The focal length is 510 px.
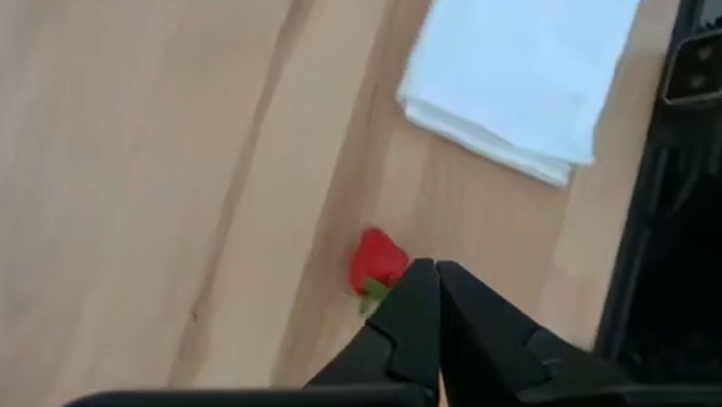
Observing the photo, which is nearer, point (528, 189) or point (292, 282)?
point (292, 282)

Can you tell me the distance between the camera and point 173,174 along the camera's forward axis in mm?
251

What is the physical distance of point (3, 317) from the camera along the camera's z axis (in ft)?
0.770

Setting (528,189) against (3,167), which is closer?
(3,167)

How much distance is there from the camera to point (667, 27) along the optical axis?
1.044ft

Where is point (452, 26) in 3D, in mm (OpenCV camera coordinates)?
(50, -97, 277)

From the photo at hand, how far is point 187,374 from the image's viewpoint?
0.253m

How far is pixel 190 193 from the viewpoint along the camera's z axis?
0.830ft

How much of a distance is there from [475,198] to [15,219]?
225 millimetres

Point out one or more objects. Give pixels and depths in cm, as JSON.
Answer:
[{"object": "strawberry", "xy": [377, 260], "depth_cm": 24.8}]

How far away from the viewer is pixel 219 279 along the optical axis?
0.840 feet

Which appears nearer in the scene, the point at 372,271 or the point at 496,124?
the point at 372,271

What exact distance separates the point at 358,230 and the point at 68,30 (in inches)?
6.49

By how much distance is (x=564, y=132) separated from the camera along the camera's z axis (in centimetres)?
28.7

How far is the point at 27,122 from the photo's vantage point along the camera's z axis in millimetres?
237

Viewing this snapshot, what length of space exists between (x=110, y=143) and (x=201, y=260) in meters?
0.069

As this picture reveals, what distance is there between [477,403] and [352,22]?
0.234 m

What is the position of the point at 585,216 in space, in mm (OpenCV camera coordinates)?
(137, 8, 304)
